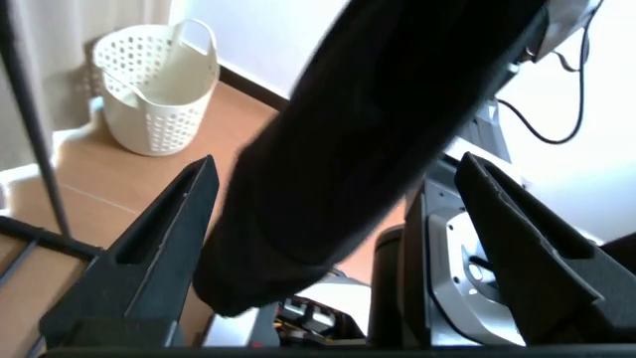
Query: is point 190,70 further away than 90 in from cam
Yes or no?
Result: No.
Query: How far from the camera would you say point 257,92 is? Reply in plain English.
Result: From where the picture was taken, point 257,92 is about 156.2 cm away.
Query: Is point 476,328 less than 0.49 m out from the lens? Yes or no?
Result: Yes.
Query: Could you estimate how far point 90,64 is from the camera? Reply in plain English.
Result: Point 90,64 sits 99.8 cm from the camera.
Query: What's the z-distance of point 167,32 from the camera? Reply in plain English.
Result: Point 167,32 lies at roughly 115.4 cm from the camera.
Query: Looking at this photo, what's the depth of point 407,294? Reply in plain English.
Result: The depth of point 407,294 is 33.7 cm.
